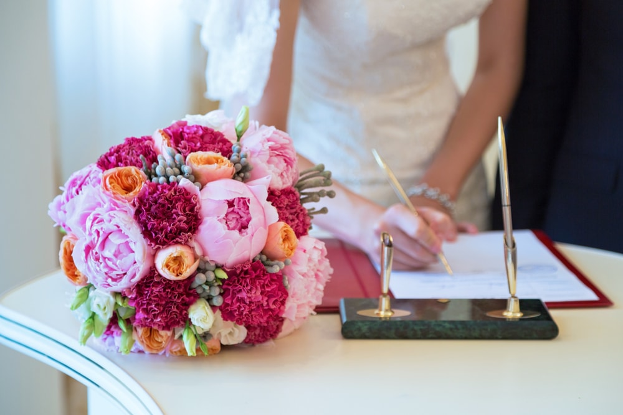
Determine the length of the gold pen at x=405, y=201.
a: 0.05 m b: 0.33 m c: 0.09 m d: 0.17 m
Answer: d
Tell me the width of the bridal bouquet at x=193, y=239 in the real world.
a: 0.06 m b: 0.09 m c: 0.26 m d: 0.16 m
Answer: c
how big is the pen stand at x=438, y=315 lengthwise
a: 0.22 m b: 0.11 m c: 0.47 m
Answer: a
